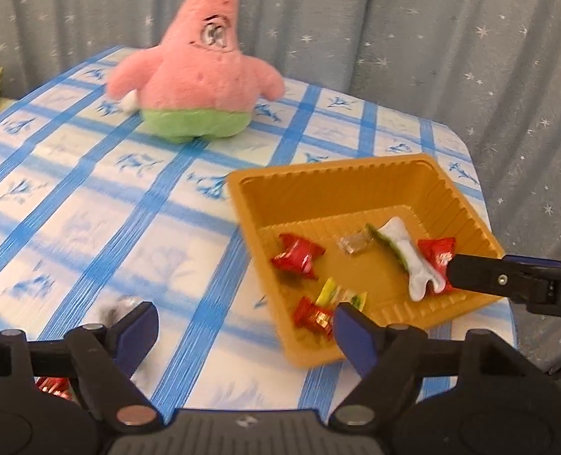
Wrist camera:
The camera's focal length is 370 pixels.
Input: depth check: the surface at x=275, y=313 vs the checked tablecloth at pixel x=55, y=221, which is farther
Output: checked tablecloth at pixel x=55, y=221
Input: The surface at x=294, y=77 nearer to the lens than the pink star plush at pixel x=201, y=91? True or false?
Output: false
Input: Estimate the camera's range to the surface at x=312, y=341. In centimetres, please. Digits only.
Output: 33.4
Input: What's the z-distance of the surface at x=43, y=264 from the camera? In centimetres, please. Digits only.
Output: 33.1
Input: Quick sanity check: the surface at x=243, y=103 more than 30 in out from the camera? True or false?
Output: false
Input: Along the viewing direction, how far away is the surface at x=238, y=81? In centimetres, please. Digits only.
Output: 45.2
